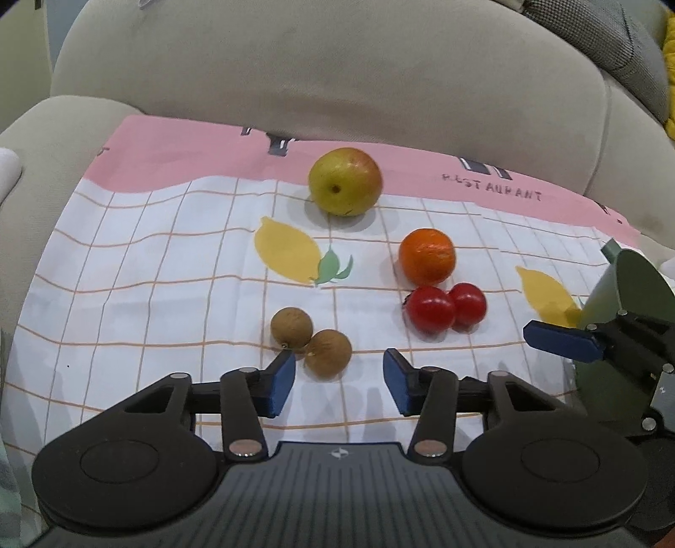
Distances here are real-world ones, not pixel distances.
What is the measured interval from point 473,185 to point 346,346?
11.27 inches

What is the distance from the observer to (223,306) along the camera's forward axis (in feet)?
0.65

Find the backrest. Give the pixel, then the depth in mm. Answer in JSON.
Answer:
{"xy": [338, 76], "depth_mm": 342}

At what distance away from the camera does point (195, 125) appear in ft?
1.11

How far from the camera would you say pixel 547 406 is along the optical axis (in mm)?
69

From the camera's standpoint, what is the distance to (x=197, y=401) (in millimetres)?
93

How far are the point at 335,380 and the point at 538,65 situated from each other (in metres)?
0.53

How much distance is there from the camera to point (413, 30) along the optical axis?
31.0cm

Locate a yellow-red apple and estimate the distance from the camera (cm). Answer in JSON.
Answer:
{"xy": [345, 181], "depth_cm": 24.1}

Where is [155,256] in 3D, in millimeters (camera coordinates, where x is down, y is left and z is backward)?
(-20, 149, -223)

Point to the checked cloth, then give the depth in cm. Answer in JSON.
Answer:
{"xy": [169, 261], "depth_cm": 22.0}

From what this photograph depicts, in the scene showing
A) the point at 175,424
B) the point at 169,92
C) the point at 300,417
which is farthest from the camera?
the point at 169,92

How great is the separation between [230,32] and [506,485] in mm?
470

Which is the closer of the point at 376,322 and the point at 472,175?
the point at 376,322

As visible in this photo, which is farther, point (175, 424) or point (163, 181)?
point (163, 181)

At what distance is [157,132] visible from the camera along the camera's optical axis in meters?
0.32

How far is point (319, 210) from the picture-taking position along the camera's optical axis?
275mm

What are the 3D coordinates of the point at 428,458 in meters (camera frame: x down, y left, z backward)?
(0.037, -0.019, -0.057)

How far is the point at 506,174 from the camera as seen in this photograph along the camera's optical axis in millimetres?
403

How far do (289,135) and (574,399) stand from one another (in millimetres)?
439
